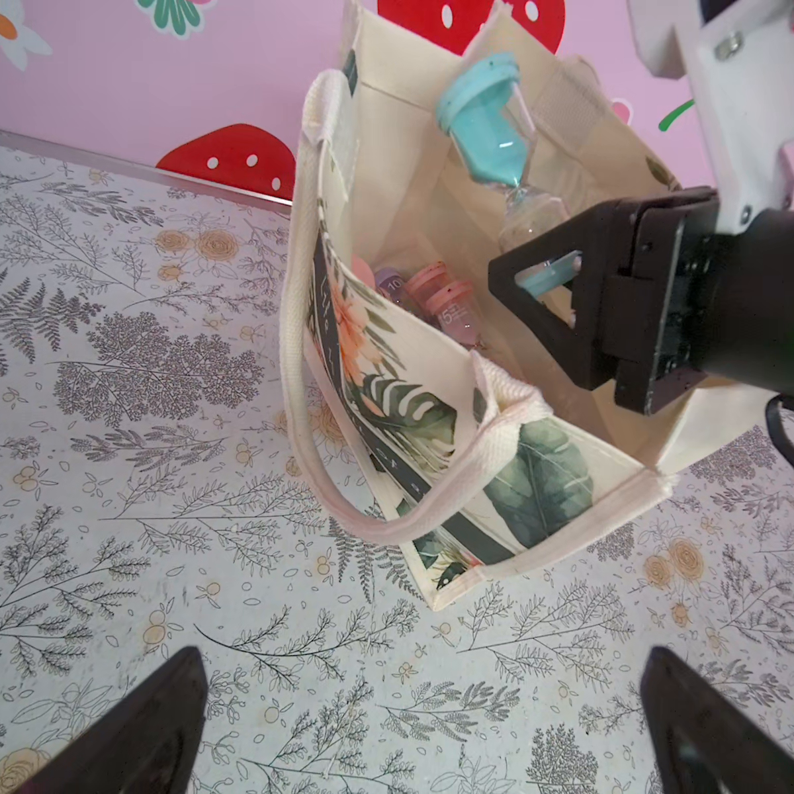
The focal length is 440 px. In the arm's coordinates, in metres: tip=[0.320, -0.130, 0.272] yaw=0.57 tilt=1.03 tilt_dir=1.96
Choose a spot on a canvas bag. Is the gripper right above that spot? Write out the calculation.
Canvas bag: at (522, 458)
Where the gripper would land: (323, 684)
Offset right in the image ≈ 0.043 m
Offset up in the image ≈ 0.062 m
Image right, in the arm's axes = (cos(yaw), sin(yaw)) = (cos(0.57), sin(0.57)) = (0.842, 0.540)
Image up, in the arm's axes = (-sin(yaw), cos(yaw)) = (-0.540, 0.842)
Move = offset right * image right + offset up * image up = 0.043 * (0.842, 0.540) + 0.062 * (-0.540, 0.842) = (0.003, 0.075) m
New position = tip + move = (0.320, -0.130) + (0.003, 0.075) = (0.323, -0.055) m
Distance to move = sqrt(0.003^2 + 0.075^2) = 0.075 m
Lined up (within 0.02 m)? 0.075 >= 0.02, so no
